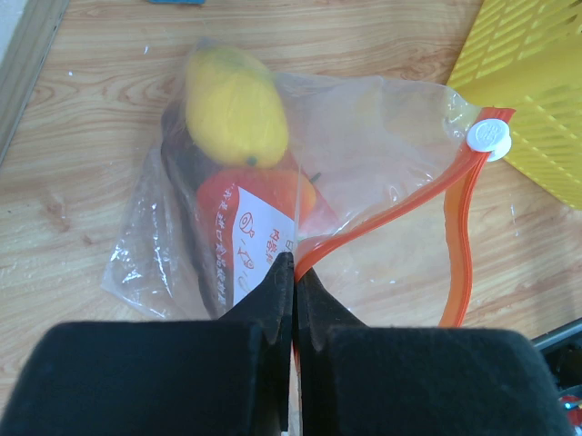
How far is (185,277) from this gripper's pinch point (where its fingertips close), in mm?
197

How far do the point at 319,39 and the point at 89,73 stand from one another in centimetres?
21.3

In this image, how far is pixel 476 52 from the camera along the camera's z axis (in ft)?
1.168

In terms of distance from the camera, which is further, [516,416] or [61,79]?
[61,79]

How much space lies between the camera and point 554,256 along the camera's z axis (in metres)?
0.470

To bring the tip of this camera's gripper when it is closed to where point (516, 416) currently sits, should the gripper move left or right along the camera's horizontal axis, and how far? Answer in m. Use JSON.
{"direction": "right", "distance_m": 0.019}

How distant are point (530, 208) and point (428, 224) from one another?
15.8 centimetres

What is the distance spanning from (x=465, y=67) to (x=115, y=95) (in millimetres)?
339

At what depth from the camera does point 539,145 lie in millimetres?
348

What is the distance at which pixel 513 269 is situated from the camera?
1.473ft

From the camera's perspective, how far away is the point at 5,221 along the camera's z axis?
0.281m

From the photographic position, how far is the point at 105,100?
29.9cm

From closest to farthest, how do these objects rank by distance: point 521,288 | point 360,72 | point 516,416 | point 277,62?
point 516,416
point 277,62
point 360,72
point 521,288

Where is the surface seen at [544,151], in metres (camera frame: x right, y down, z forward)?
(0.249, -0.071, 0.353)

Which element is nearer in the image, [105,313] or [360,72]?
[105,313]

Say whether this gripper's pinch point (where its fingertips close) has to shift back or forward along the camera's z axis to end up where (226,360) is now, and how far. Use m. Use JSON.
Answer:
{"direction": "back", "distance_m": 0.117}

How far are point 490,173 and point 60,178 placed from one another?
45.4cm

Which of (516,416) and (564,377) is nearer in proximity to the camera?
(516,416)

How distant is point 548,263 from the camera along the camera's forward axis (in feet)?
1.535

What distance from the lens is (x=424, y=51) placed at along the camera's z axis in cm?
39.1

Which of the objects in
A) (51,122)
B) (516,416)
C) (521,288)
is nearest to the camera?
(516,416)

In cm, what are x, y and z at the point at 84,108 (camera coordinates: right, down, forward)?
(-17.8, -9.4, 29.4)

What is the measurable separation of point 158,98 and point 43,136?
9.7cm

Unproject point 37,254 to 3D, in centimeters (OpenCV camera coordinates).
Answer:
(-21.4, 2.8, 28.9)

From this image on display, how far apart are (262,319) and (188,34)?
313 millimetres

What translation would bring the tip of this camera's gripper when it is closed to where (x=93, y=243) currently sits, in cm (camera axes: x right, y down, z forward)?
(-17.3, 0.1, 15.2)

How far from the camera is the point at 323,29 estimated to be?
0.354 meters
